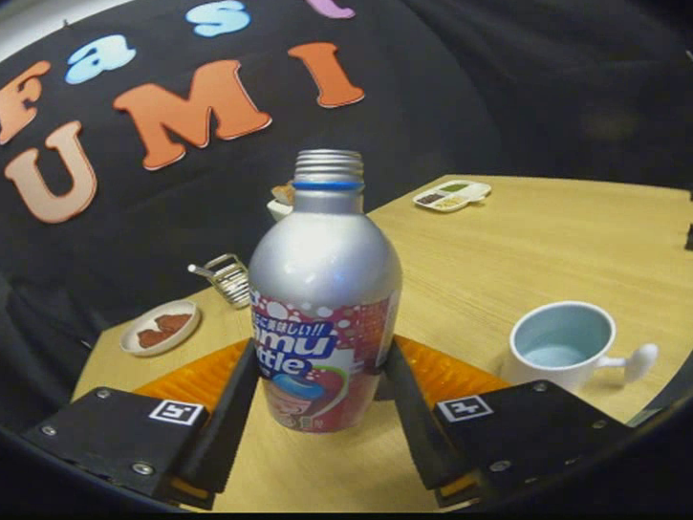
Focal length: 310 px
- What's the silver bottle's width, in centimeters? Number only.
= 5.6
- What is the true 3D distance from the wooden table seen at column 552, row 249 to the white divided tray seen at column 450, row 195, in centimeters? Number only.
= 29.1
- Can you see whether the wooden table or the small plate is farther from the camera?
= small plate
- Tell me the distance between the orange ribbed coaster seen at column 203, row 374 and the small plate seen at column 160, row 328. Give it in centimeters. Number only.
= 55.6
